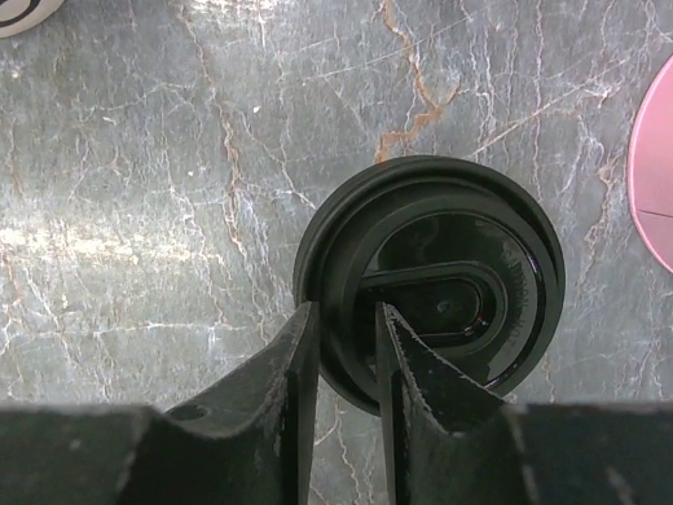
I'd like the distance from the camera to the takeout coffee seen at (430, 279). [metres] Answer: I'd estimate 0.151 metres.
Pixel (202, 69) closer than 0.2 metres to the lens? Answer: Yes.
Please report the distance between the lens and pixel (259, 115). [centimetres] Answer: Somewhere near 16.2 centimetres.
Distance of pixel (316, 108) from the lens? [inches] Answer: 6.4 inches or so.
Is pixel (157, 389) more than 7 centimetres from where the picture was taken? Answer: Yes.
